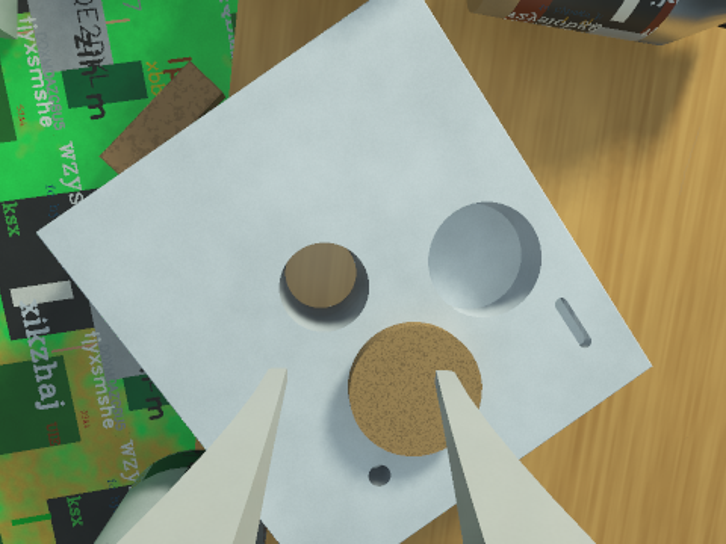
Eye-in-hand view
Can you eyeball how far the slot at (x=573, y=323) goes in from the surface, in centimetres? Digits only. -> 0.6
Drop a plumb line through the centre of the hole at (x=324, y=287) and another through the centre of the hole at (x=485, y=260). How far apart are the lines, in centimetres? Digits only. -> 6.7
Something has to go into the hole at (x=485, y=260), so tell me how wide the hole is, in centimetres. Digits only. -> 4.8
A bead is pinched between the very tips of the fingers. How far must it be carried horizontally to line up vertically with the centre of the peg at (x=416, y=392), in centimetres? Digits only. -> 3.5
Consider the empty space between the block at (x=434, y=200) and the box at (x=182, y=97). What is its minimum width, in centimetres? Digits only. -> 0.4
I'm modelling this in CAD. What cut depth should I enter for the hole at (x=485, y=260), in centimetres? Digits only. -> 2.0
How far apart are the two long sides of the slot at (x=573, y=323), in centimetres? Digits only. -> 0.6
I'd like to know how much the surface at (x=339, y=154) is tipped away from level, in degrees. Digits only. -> 0
